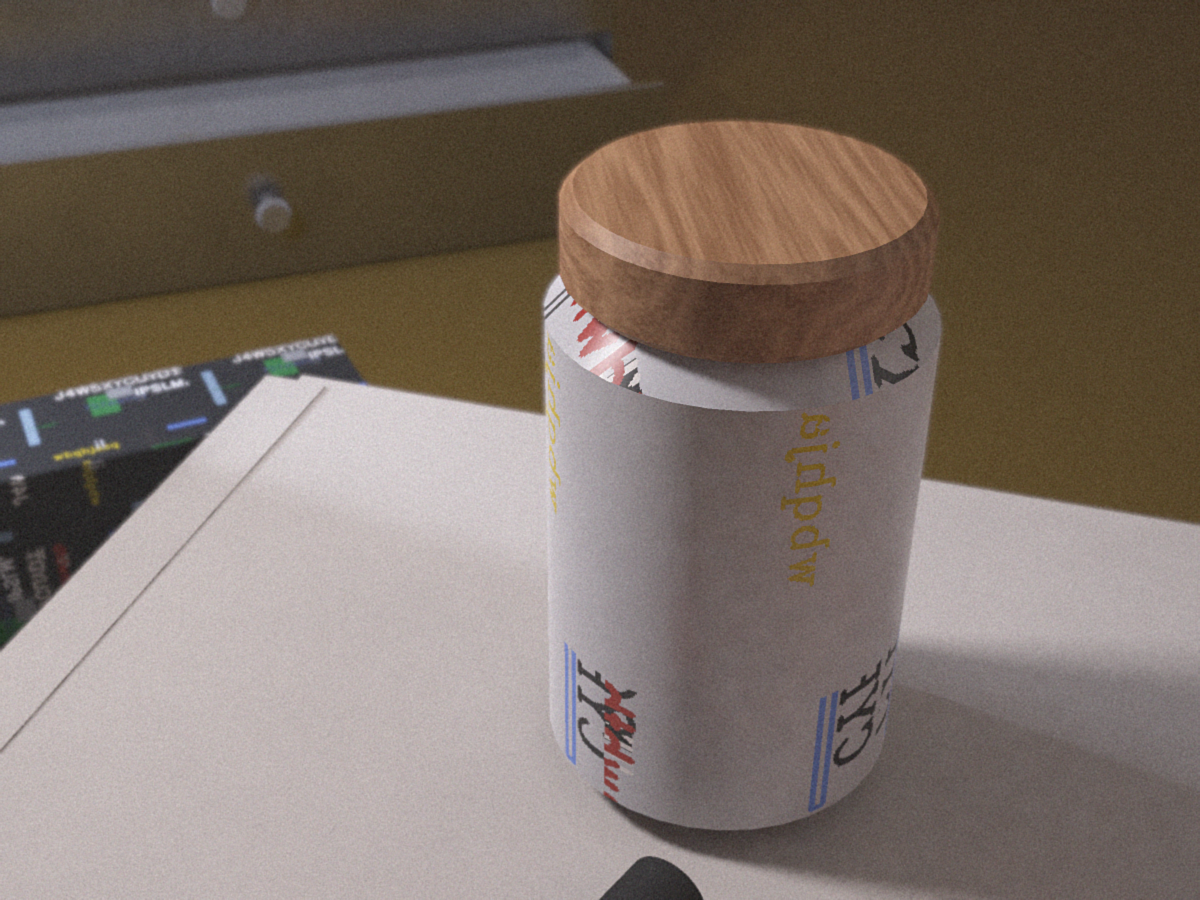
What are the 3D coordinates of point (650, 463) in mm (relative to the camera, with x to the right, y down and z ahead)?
(7, 2, 226)

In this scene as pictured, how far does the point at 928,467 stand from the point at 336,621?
2.780ft

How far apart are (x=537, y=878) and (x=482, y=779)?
0.081 feet

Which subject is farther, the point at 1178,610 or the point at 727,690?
the point at 1178,610

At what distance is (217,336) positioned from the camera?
126.5 centimetres

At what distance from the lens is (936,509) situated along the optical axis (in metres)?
0.348

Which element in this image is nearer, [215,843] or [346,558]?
[215,843]

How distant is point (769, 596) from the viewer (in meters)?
0.234

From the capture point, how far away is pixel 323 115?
4.890ft

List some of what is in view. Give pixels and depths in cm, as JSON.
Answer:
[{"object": "jar", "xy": [734, 463], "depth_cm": 22.1}]

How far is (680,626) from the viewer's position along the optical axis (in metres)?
0.239

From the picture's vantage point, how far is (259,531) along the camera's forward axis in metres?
0.339

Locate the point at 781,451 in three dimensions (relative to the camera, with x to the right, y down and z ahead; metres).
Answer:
(0.025, 0.000, 0.220)

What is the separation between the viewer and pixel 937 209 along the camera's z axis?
8.99 inches

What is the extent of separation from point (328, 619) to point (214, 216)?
3.410 ft

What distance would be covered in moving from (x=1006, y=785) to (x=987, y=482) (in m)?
0.844

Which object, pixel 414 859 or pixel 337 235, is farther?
pixel 337 235

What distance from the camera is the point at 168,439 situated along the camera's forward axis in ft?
2.028
